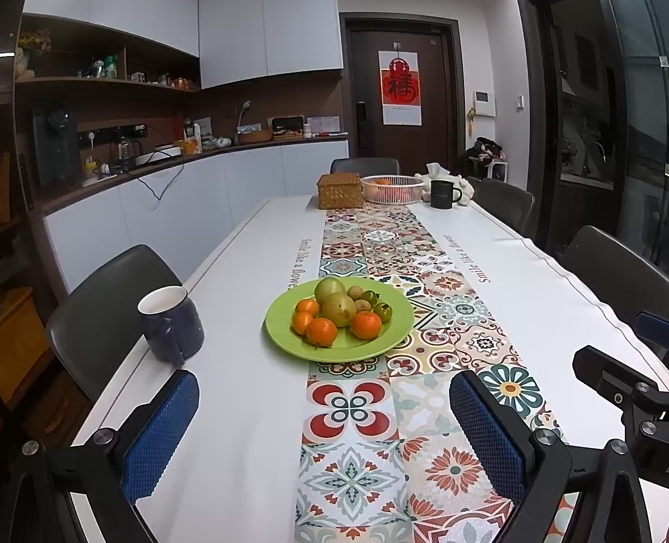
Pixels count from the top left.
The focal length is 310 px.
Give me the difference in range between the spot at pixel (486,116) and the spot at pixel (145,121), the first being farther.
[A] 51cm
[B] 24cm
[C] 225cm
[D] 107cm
[A] 51cm
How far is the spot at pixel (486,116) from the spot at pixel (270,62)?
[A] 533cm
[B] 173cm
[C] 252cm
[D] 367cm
[B] 173cm
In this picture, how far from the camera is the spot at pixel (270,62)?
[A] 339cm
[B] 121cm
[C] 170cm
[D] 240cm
[C] 170cm
